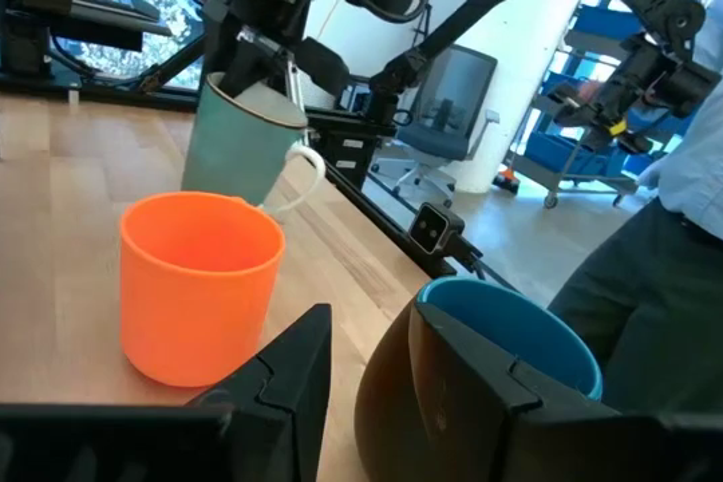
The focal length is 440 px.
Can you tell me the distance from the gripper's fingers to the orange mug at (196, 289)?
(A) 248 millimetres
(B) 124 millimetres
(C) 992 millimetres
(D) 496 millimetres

(B) 124 millimetres

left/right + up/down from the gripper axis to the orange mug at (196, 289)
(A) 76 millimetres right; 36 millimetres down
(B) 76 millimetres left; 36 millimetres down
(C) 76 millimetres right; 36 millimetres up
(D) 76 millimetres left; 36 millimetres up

(B) 76 millimetres left; 36 millimetres down

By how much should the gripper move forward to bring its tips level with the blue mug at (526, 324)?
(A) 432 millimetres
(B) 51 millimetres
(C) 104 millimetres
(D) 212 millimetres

(C) 104 millimetres

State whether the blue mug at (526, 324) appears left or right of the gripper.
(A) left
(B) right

(B) right

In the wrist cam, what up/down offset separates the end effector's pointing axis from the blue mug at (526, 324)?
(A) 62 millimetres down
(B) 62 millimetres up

(A) 62 millimetres down

